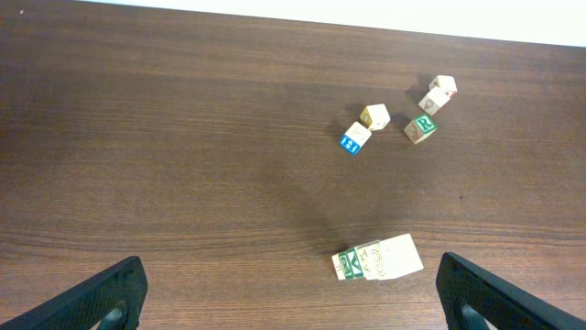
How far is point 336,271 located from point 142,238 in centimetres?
24.6

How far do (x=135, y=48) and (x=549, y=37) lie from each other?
81.5 cm

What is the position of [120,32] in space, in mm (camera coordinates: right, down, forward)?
(-288, -222, 490)

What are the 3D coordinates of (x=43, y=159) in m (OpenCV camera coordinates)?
(-0.330, -0.009, 0.388)

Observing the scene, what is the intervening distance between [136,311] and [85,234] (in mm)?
339

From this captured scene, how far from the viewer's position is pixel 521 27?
0.593 metres

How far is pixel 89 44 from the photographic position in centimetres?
47.2

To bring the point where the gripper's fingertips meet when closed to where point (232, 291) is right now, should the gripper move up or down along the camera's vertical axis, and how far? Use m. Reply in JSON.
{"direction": "down", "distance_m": 0.116}

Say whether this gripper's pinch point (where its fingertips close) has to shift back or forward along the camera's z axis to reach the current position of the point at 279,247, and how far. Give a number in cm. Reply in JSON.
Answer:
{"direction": "forward", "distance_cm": 29.0}

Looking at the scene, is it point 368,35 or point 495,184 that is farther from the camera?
point 368,35

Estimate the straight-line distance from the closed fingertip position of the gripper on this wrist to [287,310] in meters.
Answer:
0.296

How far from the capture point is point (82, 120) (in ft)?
1.372

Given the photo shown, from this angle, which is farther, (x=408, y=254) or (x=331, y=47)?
(x=331, y=47)

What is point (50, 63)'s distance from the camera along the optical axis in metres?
0.448

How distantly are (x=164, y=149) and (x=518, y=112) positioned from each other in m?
0.615

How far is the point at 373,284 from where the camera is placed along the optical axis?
15.04 inches

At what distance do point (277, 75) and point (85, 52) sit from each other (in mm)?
305

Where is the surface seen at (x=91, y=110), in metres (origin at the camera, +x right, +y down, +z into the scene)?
(-0.292, -0.080, 0.426)

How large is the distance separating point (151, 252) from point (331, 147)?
0.285 m

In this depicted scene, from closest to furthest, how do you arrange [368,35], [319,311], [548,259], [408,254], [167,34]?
[408,254]
[319,311]
[548,259]
[167,34]
[368,35]

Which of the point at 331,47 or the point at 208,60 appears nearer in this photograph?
the point at 208,60

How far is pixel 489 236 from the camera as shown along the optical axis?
1.419 feet

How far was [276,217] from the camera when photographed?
1.313 feet

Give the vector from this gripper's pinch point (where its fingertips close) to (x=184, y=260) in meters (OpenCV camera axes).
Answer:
(-0.132, 0.082, 0.267)

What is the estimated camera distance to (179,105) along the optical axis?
449 mm

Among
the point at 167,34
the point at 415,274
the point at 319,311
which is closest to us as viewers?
the point at 319,311

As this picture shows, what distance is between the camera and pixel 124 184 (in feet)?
1.278
